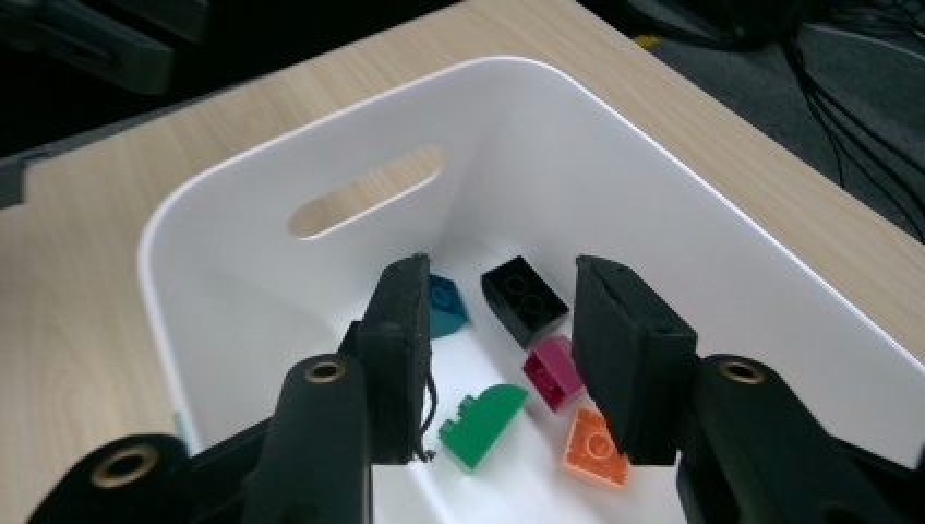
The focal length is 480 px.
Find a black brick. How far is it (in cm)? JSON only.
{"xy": [524, 298], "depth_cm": 28.3}
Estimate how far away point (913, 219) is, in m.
1.156
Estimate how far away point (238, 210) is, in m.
0.190
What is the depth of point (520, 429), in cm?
26.5
